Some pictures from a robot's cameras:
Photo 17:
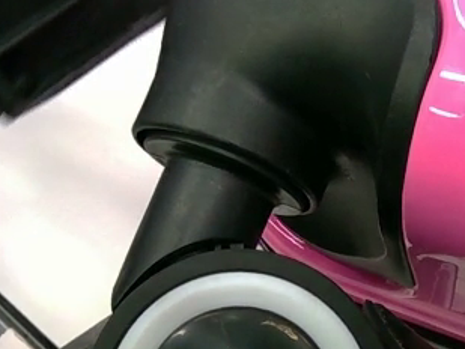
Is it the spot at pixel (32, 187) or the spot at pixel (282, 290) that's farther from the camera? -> It's the spot at pixel (32, 187).
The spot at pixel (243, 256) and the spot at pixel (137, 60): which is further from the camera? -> The spot at pixel (137, 60) is farther.
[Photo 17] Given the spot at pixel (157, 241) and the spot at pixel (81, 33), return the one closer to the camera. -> The spot at pixel (157, 241) is nearer the lens.
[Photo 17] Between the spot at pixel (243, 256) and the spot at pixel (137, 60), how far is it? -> ~15.5 inches
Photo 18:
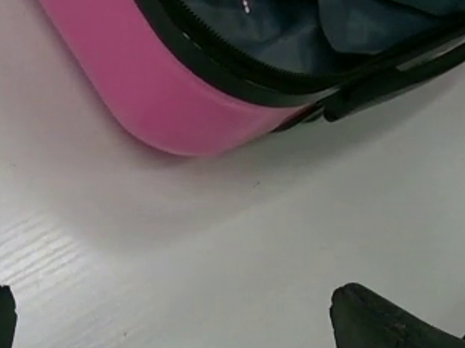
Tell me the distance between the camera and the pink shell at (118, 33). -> The depth is 10.9 inches.
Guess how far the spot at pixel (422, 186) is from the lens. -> Somewhere near 18.3 inches.
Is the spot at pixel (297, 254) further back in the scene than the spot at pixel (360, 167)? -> No.
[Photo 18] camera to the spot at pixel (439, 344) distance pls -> About 4.0 inches.
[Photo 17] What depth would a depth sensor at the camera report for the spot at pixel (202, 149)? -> Maybe 4.8 inches.
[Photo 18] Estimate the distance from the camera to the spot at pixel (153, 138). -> 12.4 inches or so.
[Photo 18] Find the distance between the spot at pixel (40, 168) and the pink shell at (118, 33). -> That's roughly 3.4 inches.
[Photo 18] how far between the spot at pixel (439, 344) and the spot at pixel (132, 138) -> They're about 10.5 inches apart.
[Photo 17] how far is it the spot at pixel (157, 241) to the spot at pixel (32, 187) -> I'd say 14.9 inches.
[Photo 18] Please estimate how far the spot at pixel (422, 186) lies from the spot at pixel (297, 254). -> Roughly 5.8 inches.
